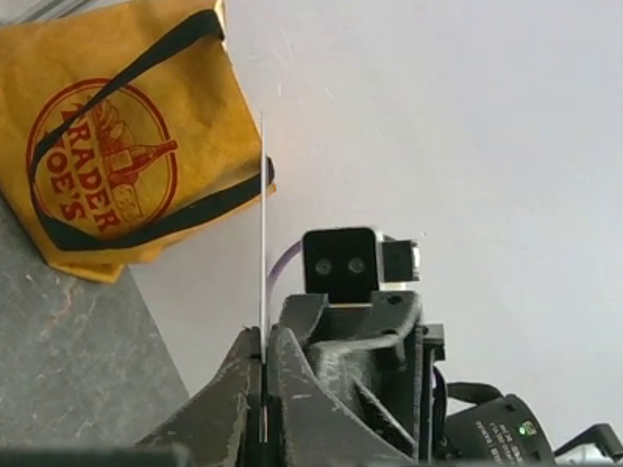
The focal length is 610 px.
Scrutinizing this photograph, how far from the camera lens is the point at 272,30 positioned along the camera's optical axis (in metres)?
0.837

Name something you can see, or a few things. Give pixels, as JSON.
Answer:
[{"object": "card", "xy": [264, 225]}]

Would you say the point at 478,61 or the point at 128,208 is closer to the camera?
the point at 128,208

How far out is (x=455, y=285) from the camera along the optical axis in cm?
79.4

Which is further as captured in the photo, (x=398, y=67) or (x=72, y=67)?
(x=398, y=67)

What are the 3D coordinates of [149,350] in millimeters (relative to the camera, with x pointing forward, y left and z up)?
(745, 203, -146)

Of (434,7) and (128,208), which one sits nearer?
(128,208)

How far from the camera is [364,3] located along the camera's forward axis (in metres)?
0.821

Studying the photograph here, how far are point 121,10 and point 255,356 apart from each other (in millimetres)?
568

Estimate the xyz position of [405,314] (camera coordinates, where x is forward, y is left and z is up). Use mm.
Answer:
(270, -41, -36)

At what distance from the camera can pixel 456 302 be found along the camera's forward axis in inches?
31.25

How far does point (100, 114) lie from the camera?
57.1 centimetres

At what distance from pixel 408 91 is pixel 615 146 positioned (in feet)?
0.855

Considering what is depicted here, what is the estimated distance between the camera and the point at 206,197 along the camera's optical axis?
597mm

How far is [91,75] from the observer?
0.574 meters

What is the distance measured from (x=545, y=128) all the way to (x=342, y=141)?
25.2 cm

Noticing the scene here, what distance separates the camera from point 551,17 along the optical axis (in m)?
0.787

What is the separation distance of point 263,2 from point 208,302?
41.3cm
